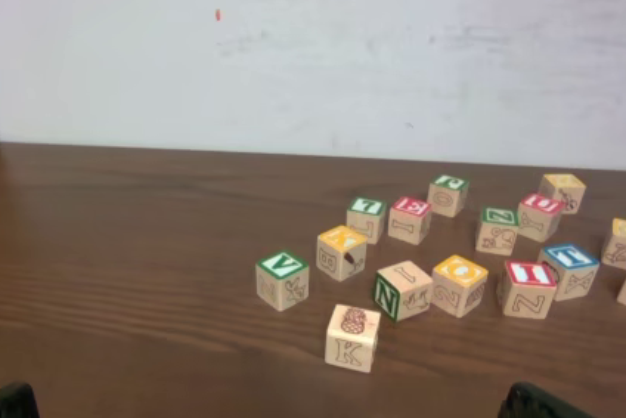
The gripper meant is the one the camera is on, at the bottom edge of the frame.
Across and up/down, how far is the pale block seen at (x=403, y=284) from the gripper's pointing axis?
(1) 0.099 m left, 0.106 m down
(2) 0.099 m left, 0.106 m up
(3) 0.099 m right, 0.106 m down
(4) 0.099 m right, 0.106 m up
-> 3
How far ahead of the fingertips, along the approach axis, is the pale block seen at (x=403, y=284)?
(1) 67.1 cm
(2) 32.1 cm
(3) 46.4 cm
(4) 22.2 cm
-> 4
